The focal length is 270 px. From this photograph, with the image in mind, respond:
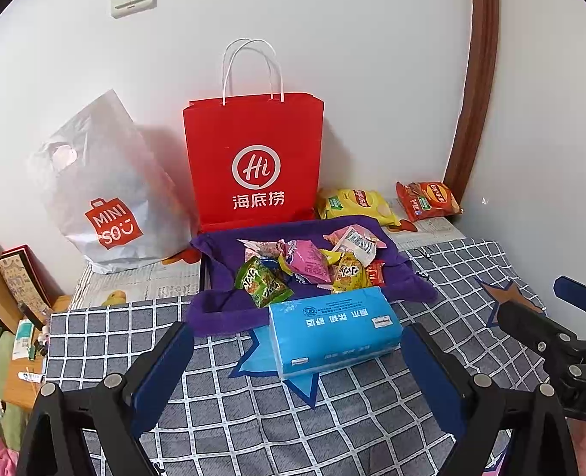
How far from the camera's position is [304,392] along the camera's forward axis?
281 millimetres

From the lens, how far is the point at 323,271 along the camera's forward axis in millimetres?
383

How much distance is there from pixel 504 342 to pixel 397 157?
1.656 feet

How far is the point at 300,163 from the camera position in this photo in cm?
45.8

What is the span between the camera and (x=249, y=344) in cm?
33.5

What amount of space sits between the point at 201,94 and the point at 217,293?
0.364 metres

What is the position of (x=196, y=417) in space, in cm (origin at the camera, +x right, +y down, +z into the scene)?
(-11.5, 20.9, 24.3)

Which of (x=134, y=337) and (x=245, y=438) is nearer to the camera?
(x=245, y=438)

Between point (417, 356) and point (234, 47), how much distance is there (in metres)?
0.521

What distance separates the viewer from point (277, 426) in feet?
0.792

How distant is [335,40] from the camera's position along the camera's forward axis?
0.416m

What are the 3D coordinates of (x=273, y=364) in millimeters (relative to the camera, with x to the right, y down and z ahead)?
(-26, 163, 314)

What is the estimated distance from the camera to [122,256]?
1.383 feet

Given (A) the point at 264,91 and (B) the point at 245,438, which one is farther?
(A) the point at 264,91

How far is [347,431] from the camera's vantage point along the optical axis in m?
0.233

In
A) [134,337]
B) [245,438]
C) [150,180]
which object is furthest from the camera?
[150,180]

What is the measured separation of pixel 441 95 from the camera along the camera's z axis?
537 millimetres

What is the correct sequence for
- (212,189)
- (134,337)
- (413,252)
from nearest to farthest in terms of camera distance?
(134,337), (212,189), (413,252)

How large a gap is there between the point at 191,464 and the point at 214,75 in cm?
58.9

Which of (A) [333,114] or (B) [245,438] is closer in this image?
(B) [245,438]

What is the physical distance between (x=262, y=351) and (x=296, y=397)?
8.0cm

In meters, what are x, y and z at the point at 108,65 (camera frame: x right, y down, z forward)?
(-0.346, -0.329, 0.323)

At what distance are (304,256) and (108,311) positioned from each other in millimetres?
333
